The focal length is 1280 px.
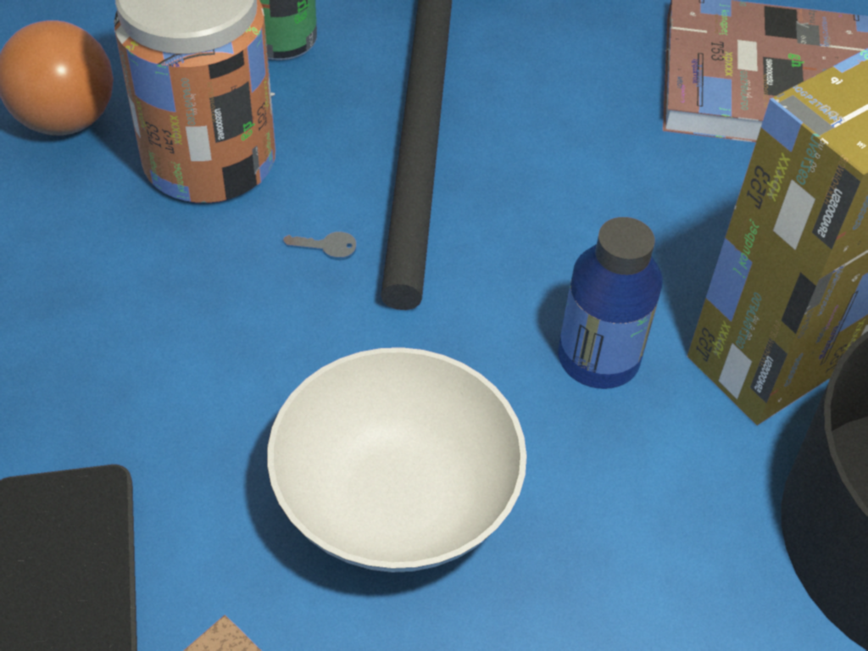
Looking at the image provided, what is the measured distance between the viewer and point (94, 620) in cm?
63.9

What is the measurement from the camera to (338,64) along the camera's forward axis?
0.914 metres

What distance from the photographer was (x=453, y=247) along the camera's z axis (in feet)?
2.663

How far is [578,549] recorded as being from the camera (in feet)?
2.239

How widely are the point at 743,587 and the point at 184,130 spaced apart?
0.415 m

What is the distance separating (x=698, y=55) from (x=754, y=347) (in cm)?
28.5

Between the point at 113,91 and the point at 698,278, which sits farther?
the point at 113,91

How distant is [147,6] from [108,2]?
0.775ft

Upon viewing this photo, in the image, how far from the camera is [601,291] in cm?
68.9

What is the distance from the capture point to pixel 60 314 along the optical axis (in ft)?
2.518

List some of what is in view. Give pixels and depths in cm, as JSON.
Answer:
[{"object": "key", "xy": [327, 245], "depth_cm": 80.4}, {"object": "ball", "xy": [54, 77], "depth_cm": 80.6}]

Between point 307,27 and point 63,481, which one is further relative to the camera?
point 307,27

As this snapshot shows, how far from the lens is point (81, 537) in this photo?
2.189 feet

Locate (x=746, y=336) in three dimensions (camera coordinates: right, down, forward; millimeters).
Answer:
(172, 6, 704)

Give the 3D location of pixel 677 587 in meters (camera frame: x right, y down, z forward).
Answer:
(0.128, 0.137, 0.671)

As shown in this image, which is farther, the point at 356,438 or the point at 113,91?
the point at 113,91

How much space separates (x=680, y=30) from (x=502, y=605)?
462mm

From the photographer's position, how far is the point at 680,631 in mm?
656
